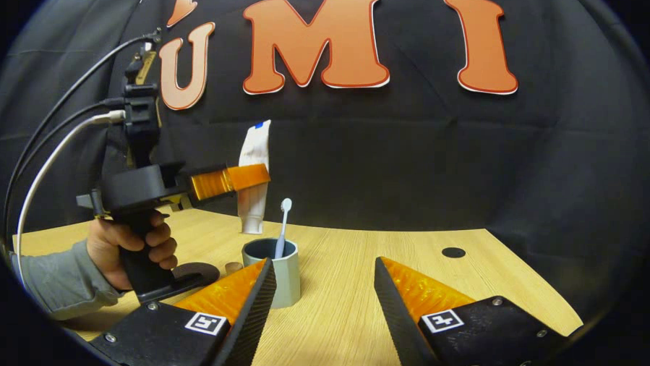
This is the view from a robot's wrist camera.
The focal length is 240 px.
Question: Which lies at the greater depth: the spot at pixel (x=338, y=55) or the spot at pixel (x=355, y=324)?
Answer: the spot at pixel (x=338, y=55)

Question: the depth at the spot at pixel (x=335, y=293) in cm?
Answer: 35.4 centimeters

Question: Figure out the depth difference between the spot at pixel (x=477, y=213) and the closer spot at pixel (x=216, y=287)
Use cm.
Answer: 37.9 centimeters

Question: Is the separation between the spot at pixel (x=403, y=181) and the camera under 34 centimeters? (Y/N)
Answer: N

